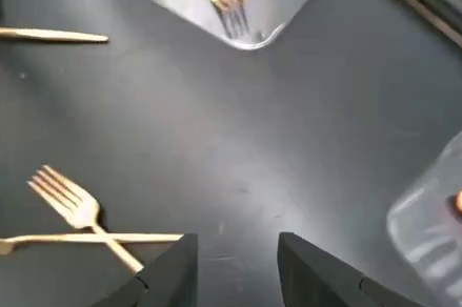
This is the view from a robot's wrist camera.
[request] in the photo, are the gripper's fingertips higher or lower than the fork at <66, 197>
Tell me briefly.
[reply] The gripper's fingertips are lower in the photo.
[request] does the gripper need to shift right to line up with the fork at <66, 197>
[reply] No.
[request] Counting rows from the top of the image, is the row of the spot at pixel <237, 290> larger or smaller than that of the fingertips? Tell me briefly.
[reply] The row number is larger for the spot at pixel <237, 290>.
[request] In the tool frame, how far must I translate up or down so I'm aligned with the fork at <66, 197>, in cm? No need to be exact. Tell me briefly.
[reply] Move 6cm down.
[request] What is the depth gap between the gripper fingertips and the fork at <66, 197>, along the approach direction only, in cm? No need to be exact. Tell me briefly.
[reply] 18cm forward.
